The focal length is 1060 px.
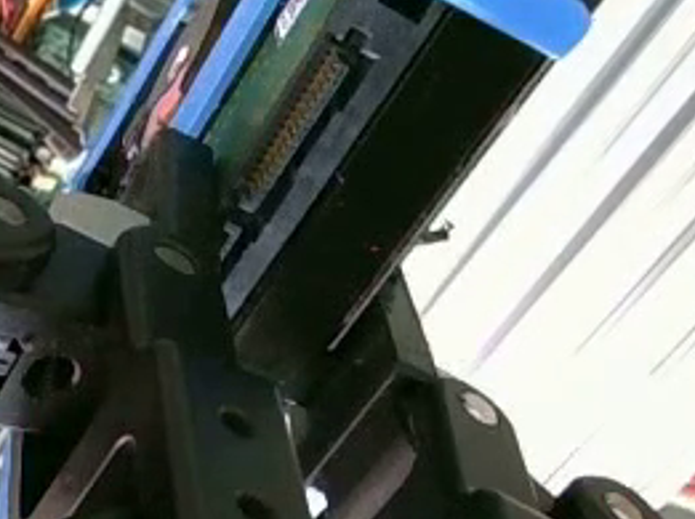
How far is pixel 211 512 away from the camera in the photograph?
78 mm

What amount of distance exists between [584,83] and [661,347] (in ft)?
0.46

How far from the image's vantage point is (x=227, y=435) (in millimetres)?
88

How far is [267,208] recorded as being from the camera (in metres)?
0.14

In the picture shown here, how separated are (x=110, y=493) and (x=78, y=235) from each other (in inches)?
1.52

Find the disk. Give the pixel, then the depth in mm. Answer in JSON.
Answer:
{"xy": [286, 27], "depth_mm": 145}

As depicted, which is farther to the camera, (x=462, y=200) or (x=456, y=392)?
(x=462, y=200)

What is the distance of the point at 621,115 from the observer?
0.47m

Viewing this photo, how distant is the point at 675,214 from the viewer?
495 millimetres

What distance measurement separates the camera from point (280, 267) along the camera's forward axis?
0.447ft

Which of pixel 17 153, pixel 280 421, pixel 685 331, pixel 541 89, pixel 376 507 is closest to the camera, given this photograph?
pixel 280 421

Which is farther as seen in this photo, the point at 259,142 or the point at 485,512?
the point at 259,142

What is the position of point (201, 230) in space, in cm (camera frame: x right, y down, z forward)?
(-1.8, -0.4, 12.7)

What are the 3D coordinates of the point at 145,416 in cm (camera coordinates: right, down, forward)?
(-1.7, 1.4, 8.9)

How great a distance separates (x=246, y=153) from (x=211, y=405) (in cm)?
5.8

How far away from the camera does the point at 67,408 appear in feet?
0.35

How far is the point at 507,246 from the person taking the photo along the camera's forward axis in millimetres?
495

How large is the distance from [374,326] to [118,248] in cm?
3.9
